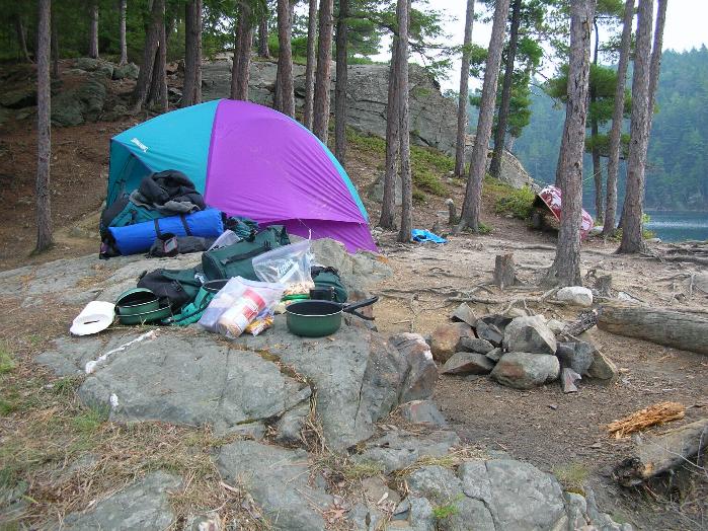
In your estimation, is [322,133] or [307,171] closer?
[307,171]

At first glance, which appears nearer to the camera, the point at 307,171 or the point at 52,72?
the point at 307,171

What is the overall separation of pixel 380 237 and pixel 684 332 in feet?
23.1

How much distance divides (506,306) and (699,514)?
3.47m

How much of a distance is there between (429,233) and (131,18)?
17194 millimetres

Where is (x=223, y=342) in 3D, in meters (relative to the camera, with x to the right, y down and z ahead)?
(-0.88, 0.52, 3.77)

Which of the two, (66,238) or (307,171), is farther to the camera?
(66,238)

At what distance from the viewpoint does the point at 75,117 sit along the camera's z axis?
16477mm

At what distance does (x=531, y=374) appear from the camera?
14.7 feet

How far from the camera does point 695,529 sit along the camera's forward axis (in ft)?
9.46

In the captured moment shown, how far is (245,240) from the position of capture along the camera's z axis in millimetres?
5378

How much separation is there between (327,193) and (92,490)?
6705 millimetres

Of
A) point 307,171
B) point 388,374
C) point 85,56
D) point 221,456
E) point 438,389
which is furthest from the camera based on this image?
point 85,56

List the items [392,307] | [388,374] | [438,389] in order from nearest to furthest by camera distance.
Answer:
1. [388,374]
2. [438,389]
3. [392,307]

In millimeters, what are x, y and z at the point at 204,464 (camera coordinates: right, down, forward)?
(-727, 966, 2706)

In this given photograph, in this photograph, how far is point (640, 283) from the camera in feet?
25.5

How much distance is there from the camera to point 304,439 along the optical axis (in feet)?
10.1

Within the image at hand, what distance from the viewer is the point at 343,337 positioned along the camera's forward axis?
153 inches

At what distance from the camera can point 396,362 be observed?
384 centimetres

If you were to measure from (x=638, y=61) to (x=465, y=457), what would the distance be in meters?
9.16

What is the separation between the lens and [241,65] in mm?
13943

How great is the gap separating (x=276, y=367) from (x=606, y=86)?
20027mm

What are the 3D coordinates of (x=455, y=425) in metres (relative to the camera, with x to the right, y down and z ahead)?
(0.70, 1.10, 3.85)
